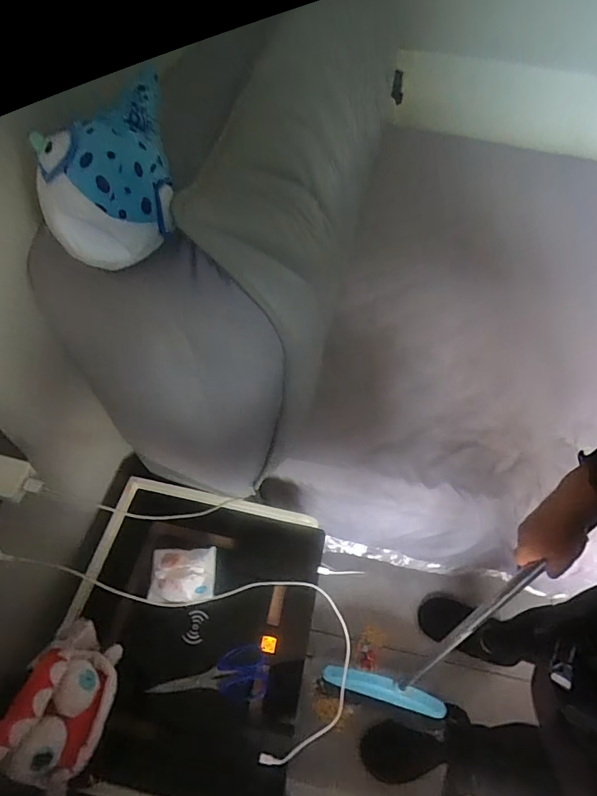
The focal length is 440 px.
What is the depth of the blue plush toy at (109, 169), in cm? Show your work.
Endpoints: (143, 72), (141, 261)
True size ≈ 18.5 cm
Apparent size = sqrt((143 - 141)^2 + (261 - 72)^2) = 189 px
Distance = focal length * true size / apparent size = 440 * 18.5 / 189 = 43.1 cm
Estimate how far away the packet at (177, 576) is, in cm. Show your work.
Endpoints: (150, 576), (215, 576)
True size ≈ 11.0 cm
Apparent size = 215 - 150 = 65 px
Distance = focal length * true size / apparent size = 440 * 11.0 / 65 = 74.5 cm
